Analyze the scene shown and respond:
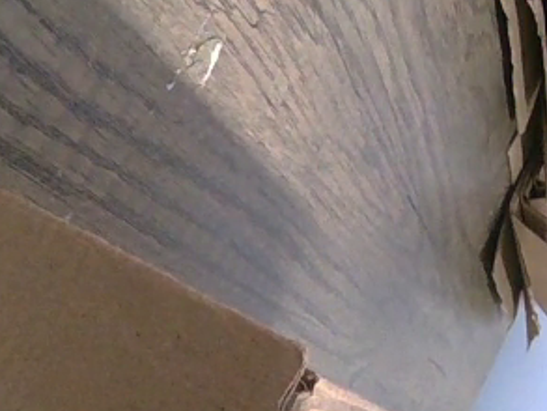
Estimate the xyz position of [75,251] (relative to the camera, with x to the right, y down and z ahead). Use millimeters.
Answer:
(-32, 7, 117)

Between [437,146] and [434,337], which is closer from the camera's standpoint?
[437,146]

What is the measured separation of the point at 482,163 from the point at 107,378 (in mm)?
396

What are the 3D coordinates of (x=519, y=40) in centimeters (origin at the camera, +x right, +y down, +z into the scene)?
(13.0, -8.7, 40.4)

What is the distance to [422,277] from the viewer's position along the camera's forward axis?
0.443 meters

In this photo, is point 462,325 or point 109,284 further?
point 462,325

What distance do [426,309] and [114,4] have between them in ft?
1.150

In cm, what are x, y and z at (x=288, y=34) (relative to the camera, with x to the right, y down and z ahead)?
(0.4, -5.3, 23.5)

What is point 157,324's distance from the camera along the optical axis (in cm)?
10.5

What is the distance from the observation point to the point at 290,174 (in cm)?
26.6

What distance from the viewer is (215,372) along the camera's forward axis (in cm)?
9.8

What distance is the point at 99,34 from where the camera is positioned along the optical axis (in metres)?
0.169

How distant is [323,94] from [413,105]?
86mm

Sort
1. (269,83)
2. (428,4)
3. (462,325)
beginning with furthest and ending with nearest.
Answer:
(462,325) → (428,4) → (269,83)

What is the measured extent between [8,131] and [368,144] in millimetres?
186

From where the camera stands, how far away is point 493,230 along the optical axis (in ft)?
1.796

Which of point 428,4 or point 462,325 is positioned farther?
point 462,325

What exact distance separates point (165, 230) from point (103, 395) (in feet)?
0.370

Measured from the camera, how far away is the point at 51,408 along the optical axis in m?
0.106

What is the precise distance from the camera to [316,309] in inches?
12.84

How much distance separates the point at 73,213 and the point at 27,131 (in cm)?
2.8

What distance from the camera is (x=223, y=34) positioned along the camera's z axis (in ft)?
0.682

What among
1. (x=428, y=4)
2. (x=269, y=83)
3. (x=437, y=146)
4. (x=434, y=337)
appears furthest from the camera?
(x=434, y=337)
